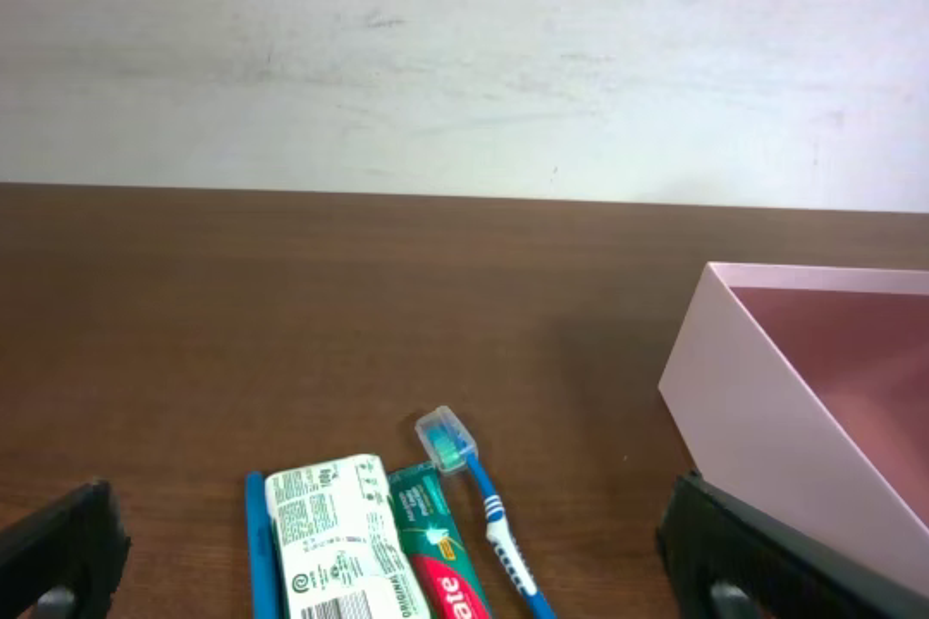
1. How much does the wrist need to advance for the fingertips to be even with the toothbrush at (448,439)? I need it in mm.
172 mm
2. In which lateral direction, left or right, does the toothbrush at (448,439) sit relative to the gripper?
right
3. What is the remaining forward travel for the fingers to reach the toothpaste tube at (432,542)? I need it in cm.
10.7 cm
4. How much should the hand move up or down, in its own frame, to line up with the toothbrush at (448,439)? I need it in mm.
down by 124 mm
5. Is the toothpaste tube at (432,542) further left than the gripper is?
no
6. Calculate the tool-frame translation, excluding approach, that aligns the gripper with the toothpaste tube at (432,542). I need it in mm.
right by 16 mm, down by 130 mm
